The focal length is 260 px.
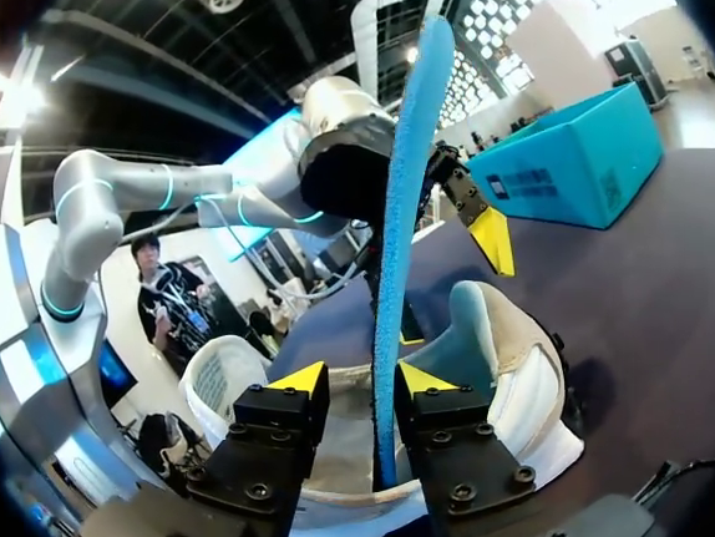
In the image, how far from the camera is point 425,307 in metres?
0.396

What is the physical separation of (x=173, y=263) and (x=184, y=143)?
4.155m

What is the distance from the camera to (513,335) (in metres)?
0.095

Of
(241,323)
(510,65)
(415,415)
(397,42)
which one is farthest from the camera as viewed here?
(397,42)

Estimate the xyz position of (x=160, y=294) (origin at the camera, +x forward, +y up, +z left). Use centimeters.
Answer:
(128.5, -16.2, 122.4)

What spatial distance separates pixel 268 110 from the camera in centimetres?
510.2

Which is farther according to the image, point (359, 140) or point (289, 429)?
point (359, 140)

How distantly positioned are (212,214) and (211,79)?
15.620ft

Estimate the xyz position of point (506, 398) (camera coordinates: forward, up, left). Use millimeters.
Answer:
(78, -49, -55)

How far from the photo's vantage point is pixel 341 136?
18.1 cm

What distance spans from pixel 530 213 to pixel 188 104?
5.140m

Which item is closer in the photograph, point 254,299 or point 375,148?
point 375,148

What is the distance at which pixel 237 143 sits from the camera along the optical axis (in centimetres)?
506.7

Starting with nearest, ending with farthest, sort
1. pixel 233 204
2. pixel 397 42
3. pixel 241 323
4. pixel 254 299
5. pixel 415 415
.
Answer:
pixel 415 415
pixel 233 204
pixel 241 323
pixel 254 299
pixel 397 42

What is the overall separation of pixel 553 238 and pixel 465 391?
1.111ft

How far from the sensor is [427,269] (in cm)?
53.4

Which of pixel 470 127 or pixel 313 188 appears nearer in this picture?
pixel 313 188

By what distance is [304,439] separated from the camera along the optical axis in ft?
0.229

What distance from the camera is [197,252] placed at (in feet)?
9.847

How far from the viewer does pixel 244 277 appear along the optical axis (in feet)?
12.376

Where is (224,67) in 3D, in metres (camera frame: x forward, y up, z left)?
(3.224, 3.591, 2.406)

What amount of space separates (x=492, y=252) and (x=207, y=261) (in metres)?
3.547

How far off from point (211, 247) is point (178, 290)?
2202 millimetres
